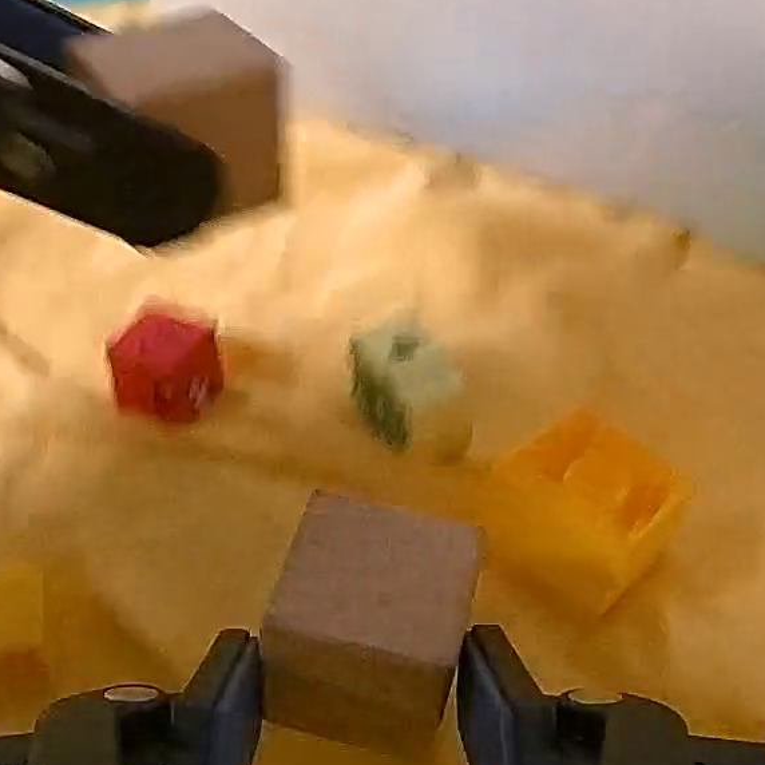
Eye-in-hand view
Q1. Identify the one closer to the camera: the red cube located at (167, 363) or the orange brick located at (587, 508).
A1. The orange brick, it seems.

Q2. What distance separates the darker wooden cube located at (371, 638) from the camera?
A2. The darker wooden cube located at (371, 638) sits about 13.1 centimetres away.

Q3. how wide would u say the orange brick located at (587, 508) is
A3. Around 3.7 centimetres, I'd say.

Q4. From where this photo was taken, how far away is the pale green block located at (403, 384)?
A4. The depth is 21.0 centimetres.

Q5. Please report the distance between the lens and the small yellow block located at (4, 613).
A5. 18.3 centimetres from the camera.

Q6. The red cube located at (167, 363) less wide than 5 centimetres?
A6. Yes.

